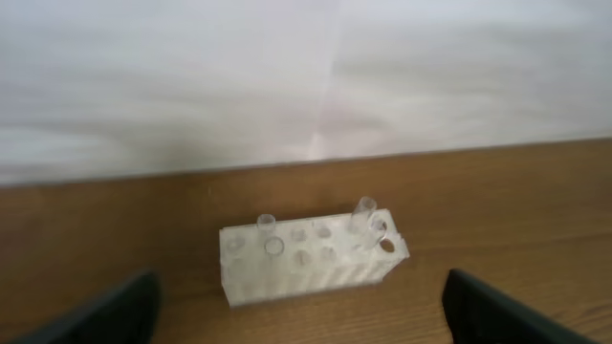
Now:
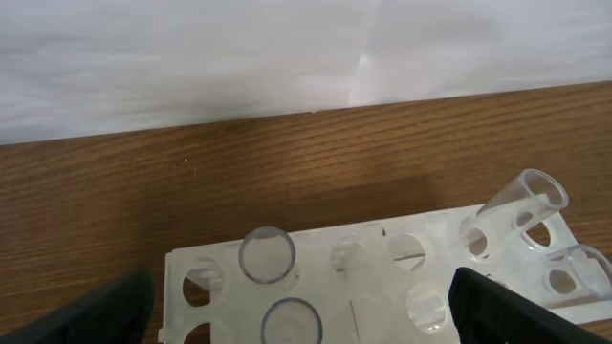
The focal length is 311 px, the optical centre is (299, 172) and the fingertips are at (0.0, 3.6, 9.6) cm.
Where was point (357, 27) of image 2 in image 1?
[311, 121]
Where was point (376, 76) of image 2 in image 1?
[323, 145]
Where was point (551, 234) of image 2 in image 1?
[386, 226]
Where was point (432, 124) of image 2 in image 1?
[358, 172]
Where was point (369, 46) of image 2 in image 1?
[319, 129]
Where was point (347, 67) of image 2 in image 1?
[306, 140]
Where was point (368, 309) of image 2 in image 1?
[306, 255]
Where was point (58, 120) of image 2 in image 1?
[129, 165]
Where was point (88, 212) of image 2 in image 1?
[151, 219]
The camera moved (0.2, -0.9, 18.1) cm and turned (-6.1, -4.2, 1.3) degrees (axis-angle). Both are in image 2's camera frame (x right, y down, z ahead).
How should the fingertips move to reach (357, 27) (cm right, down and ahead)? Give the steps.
In image 1: (311, 121)
Lens distortion: small
Without the rotation = (311, 121) rotated by (6.1, 4.2, -1.3) degrees = (333, 85)
Disparity in y = 85 - 27 = 58 px
Pixels from centre = 85 - 172 = -87 px
Depth = (focal length * move down - pixels from centre * move ahead) / disparity = (311 * (-0.9) - (-87) * 18.1) / 58 = (-279.9 - (-1574.7)) / 58 = 1294.8 / 58 = 22.3 cm
Right of the camera: about 4.2 cm
Down from the camera: about -10.5 cm
Offset = (right, down, depth) - fingertips = (4.2, -10.5, 22.3) - (0.0, 3.6, 9.6) = (4.2, -14.1, 12.7) cm
Between the fingers? no
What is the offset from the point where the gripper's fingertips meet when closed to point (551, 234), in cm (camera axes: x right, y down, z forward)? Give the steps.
In image 1: (386, 226)
Lens distortion: small
Without the rotation = (386, 226) rotated by (6.1, 4.2, -1.3) degrees = (411, 191)
Disparity in x = 411 - 551 = -140 px
Pixels from centre = 411 - 299 = 112 px
Depth = (focal length * move right - pixels from centre * move ahead) / disparity = (311 * 0.2 - 112 * 18.1) / (-140) = (62.2 - 2027.2) / (-140) = -1965 / (-140) = 14.0 cm
Right of the camera: about 11.5 cm
Down from the camera: about 2.8 cm
Offset = (right, down, depth) - fingertips = (11.5, 2.8, 14.0) - (0.0, 3.6, 9.6) = (11.5, -0.8, 4.4) cm
Between the fingers? no
